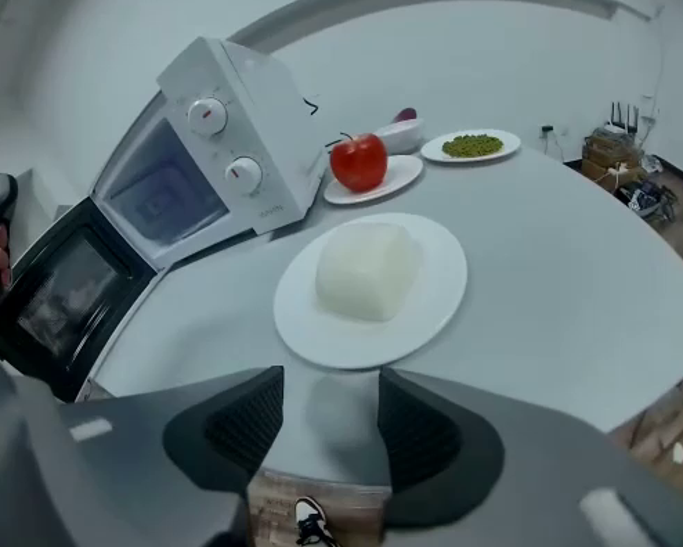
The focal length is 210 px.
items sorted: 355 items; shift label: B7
[request] How far does the camera sit from the plate at pixel (433, 291)? (in centimeters) No need to be exact.
[reply] Around 14 cm
[request] Which one is less deep in the scene, the spot at pixel (488, 369) or the spot at pixel (481, 187)?
[reply] The spot at pixel (488, 369)
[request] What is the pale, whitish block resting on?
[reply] The pale block is resting on a round white plate.
[request] I want to know how far the spot at pixel (226, 162) is from the camera. (in centimeters) No need to be exact.
[reply] Around 21 cm
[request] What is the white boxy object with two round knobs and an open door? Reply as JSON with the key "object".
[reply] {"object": "microwave"}
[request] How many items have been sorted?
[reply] 355 items
[request] Figure out whether the spot at pixel (292, 276) or the spot at pixel (356, 413) is nearer the camera.
[reply] The spot at pixel (356, 413)
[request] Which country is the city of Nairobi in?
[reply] Kenya
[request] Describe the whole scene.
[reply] A dark two-fingered gripper reaches toward a white table holding several plates of food or food-like items, including a pale block, a red apple and something green. A white microwave with its door open stands on the left, and the walls behind are white.
